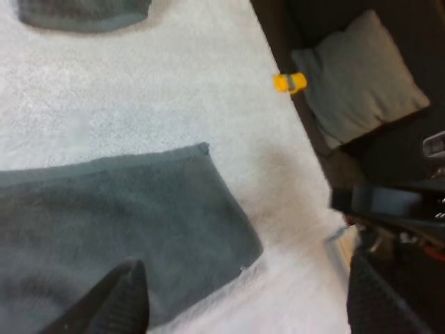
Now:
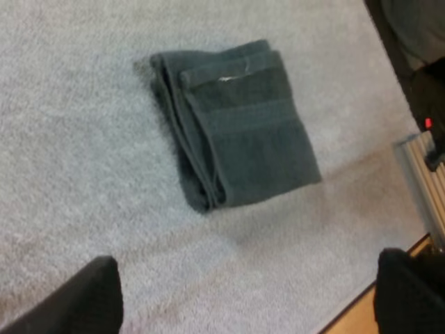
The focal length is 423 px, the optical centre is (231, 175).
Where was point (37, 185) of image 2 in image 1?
out of view
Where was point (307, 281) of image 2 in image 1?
out of view
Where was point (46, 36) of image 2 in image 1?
out of view
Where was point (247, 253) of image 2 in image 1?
out of view
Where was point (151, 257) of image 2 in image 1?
out of view
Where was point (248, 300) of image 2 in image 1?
out of view
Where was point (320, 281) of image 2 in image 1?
out of view
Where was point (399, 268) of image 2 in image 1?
on the gripper
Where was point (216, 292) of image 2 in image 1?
out of view
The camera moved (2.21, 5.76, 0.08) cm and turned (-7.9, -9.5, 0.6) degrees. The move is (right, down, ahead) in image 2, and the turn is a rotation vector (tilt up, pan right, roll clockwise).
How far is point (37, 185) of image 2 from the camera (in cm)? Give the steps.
Same point in image 1: out of view, so can't triangulate
Depth by eye ≈ 27.7 cm
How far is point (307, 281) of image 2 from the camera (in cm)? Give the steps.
Same point in image 1: out of view, so can't triangulate
Depth by eye ≈ 41.1 cm
